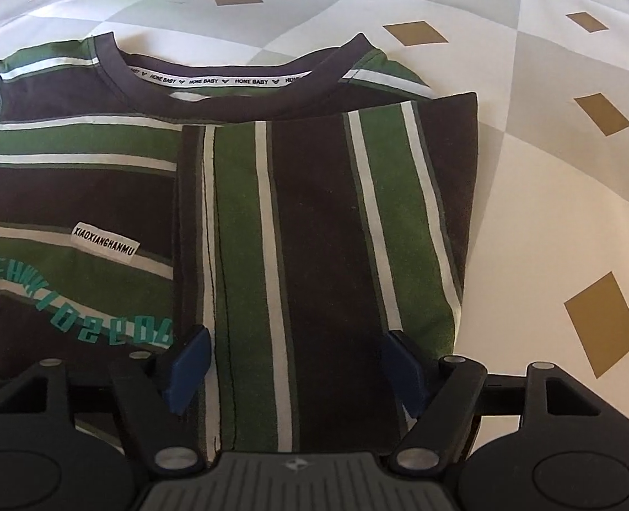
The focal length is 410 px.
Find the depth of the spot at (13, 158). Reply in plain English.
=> Looks like 211 millimeters.
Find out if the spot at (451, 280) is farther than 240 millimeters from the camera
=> No.
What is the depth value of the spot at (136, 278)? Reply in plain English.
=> That's 173 millimeters.
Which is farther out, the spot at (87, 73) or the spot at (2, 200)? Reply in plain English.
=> It would be the spot at (87, 73).
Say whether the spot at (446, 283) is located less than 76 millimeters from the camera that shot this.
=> No.
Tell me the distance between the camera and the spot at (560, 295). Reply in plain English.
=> Somewhere near 176 millimeters.
